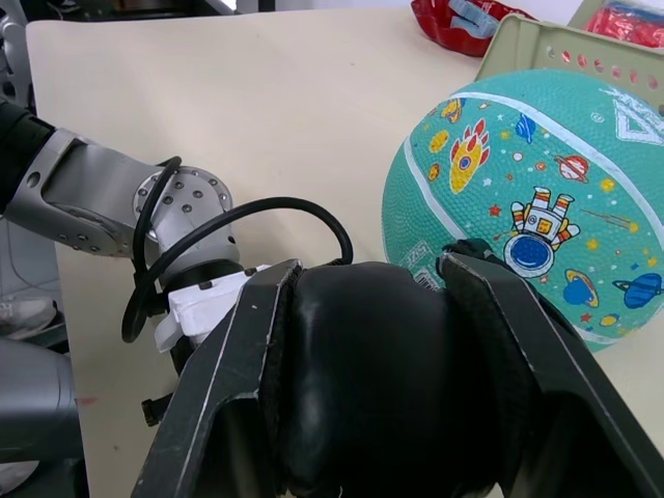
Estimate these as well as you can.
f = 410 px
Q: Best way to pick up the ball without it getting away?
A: Grip both sides evenly, squeeze gently, lift slowly.
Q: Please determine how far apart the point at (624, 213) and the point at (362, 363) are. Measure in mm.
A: 169
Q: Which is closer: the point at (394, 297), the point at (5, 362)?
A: point at (394, 297)
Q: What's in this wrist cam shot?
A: A black gripper is over a pale tabletop beside a space-themed ball, with a grey robot arm on the left and a basket and some packets at the back.
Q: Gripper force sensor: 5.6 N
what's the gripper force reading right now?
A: The gripper force reads 5.6 N.
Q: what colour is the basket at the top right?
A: It's a pale olive green.
